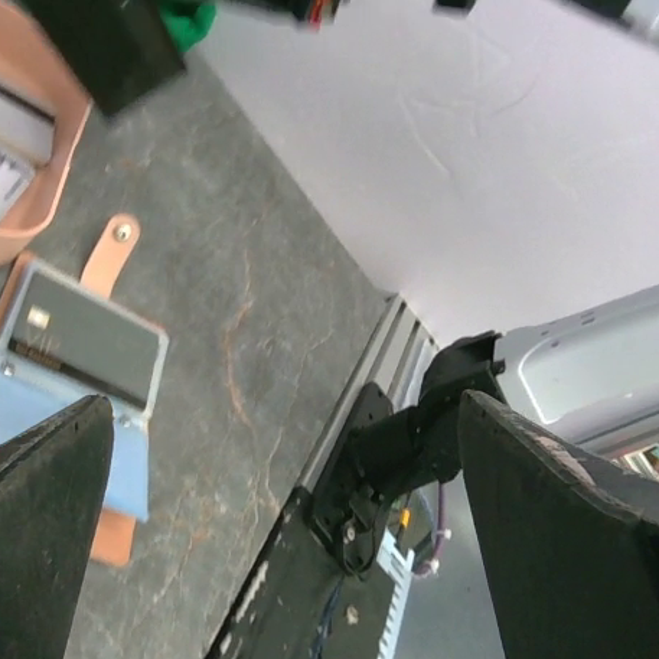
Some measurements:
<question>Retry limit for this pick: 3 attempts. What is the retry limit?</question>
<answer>3 attempts.</answer>
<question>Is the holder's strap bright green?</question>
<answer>No, it's tan.</answer>
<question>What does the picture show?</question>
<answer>A gripper's dark jaws are over a worn grey surface with a card holder, a peach-coloured bin, and a black jointed mount beside a white wall.</answer>
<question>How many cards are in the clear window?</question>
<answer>One card.</answer>
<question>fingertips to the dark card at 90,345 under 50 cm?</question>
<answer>Yes</answer>
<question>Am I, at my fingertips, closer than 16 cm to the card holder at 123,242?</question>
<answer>No</answer>
